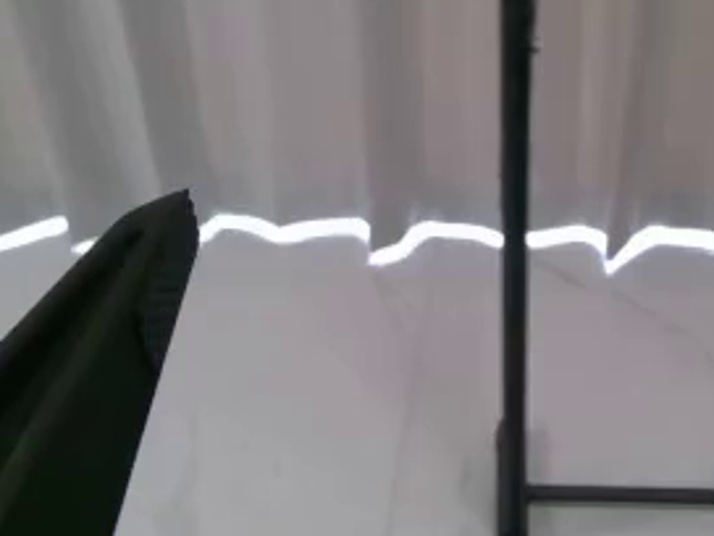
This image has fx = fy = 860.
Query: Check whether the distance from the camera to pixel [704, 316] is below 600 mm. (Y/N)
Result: N.
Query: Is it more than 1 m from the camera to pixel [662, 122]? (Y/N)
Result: Y.
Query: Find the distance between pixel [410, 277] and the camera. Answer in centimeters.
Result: Roughly 147.2 cm.
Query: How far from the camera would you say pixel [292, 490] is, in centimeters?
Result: About 112.5 cm.
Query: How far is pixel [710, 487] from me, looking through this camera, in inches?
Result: Roughly 41.5 in.
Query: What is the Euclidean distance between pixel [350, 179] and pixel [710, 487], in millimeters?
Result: Roughly 795 mm.
